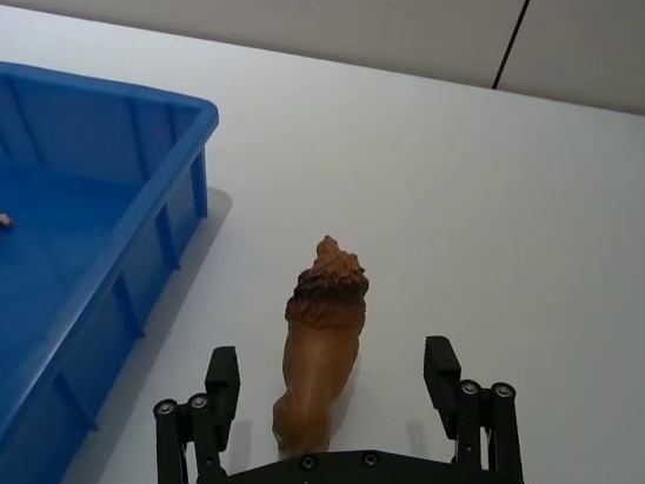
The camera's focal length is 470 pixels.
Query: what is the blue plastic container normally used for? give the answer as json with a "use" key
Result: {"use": "holding and storing items"}
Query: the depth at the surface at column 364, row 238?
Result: 308 mm
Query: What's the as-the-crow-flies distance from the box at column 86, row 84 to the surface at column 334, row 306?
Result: 199 mm
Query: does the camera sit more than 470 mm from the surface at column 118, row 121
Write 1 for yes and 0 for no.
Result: 0
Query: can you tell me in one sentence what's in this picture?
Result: a brown toy animal that looks like a lion lies on a white surface between the black fingers of a gripper, with a blue plastic bin off to the left.
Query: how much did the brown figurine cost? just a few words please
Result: can't tell from the photo
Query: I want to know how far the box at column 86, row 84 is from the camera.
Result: 264 mm
